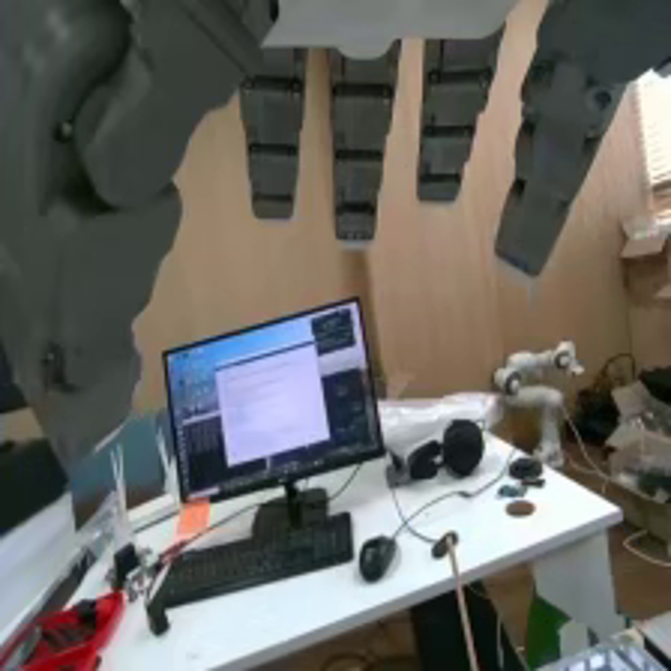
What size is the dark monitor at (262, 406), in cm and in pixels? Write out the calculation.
Physical size: about 52.2 cm
Edge pixels: (172, 421), (373, 388)
Size in the image = sqrt((373 - 172)^2 + (421 - 388)^2) = 204 px
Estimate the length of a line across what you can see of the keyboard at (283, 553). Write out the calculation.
Physical size: about 42.0 cm
Edge pixels: (162, 584), (351, 537)
Size in the image = sqrt((351 - 162)^2 + (584 - 537)^2) = 195 px
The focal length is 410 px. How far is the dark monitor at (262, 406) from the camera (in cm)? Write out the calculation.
Distance = focal length * physical size / size in the image = 410 * 52.2 / 204 = 104.9 cm
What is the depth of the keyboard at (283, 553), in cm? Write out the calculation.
Distance = focal length * physical size / size in the image = 410 * 42.0 / 195 = 88.3 cm
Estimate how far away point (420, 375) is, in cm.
257.9
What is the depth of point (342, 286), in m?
2.749
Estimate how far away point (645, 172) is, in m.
2.984
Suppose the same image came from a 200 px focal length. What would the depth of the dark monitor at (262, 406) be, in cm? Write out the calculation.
Distance = focal length * physical size / size in the image = 200 * 52.2 / 204 = 51.2 cm
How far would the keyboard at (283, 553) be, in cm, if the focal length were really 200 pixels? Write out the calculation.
Distance = focal length * physical size / size in the image = 200 * 42.0 / 195 = 43.1 cm
